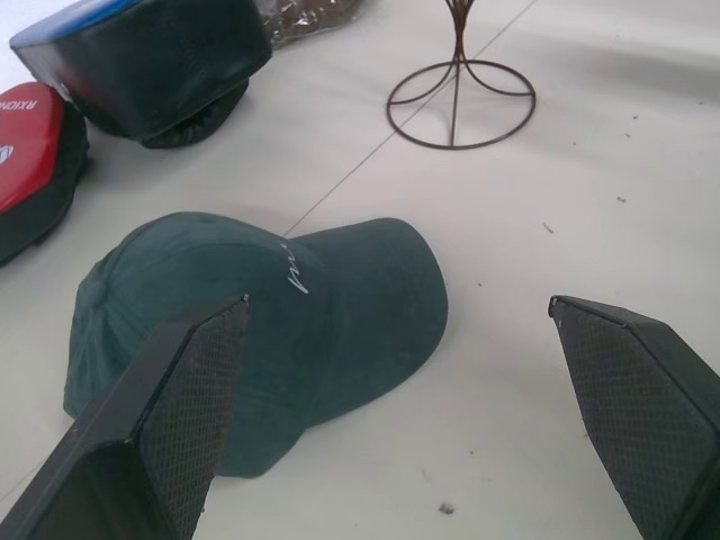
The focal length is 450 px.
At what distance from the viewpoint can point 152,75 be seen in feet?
1.364

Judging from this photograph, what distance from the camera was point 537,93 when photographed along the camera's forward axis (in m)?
0.455

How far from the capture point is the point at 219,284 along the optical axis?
248mm

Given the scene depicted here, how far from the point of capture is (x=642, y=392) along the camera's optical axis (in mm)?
71

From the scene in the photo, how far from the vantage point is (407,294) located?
12.24 inches

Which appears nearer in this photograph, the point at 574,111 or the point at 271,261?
the point at 271,261

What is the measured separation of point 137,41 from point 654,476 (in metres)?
0.475

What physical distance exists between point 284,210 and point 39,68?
0.293 meters

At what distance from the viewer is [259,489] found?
0.880ft

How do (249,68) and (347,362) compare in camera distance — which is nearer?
(347,362)

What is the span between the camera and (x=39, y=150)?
0.443m

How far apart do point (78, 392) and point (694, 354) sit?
0.298 meters

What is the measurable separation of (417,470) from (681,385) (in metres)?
0.223

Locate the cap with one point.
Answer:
[263,325]

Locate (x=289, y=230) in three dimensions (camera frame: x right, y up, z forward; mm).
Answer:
(-64, 38, 400)

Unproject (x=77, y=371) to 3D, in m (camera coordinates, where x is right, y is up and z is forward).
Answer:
(-0.168, -0.059, 0.260)

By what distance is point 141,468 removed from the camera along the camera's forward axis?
0.059m

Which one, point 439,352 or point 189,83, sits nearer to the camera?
point 439,352
